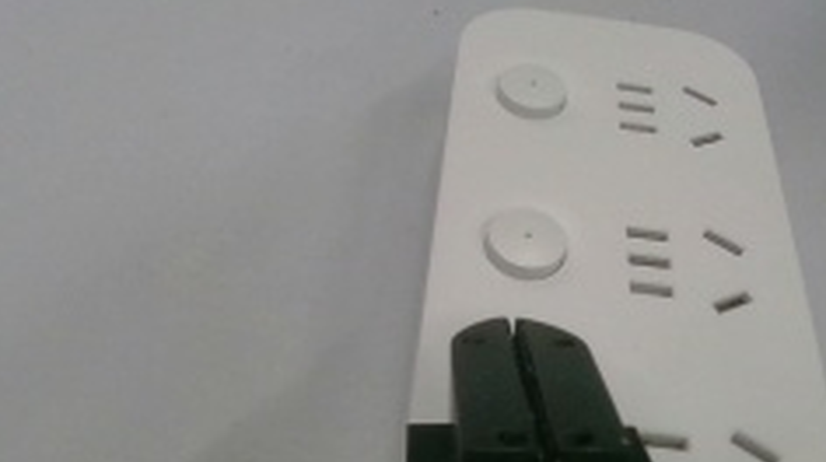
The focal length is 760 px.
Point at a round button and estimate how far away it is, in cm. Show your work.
Position in the image: (526, 246)
Opposite edges: (484, 245), (565, 245)
Apparent size = 565 - 484 = 81 px
Actual size ≈ 1.4 cm
Distance from the camera = focal length · actual size / apparent size = 760 · 1.4 / 81 = 13.1 cm
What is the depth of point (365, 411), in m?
0.146
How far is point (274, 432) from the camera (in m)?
0.142
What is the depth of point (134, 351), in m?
0.149
